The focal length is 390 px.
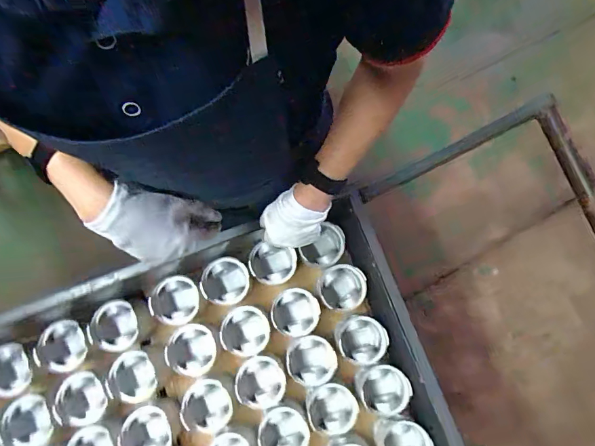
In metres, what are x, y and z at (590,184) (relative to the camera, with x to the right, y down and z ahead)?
(0.425, -0.056, 0.572)

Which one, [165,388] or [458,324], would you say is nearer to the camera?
[165,388]

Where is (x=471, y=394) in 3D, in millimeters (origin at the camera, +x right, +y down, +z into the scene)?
(637, 626, 1442)

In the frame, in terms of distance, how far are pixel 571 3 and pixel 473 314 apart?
5.091 ft

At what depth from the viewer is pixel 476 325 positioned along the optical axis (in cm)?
151.5

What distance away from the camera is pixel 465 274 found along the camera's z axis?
61.76 inches

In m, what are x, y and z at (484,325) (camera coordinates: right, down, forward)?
(0.714, 0.394, 1.511)

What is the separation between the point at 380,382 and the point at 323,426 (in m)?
0.166

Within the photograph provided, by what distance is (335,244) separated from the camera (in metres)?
0.967

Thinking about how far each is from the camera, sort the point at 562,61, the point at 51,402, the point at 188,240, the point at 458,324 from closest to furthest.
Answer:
the point at 188,240, the point at 51,402, the point at 458,324, the point at 562,61

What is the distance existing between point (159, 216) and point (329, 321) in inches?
23.76

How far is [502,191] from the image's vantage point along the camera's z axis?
1.572 meters

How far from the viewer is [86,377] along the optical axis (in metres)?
0.923

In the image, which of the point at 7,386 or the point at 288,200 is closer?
the point at 288,200

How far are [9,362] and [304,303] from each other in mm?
694

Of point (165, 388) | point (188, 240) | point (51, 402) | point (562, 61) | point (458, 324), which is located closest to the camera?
point (188, 240)

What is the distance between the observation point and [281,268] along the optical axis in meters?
0.945

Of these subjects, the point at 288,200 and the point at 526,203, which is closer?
the point at 288,200

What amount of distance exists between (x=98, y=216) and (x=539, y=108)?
0.631m

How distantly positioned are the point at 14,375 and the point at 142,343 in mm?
288

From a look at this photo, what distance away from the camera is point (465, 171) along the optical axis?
160.3 centimetres

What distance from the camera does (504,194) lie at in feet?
5.144

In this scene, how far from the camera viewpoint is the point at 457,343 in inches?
59.11
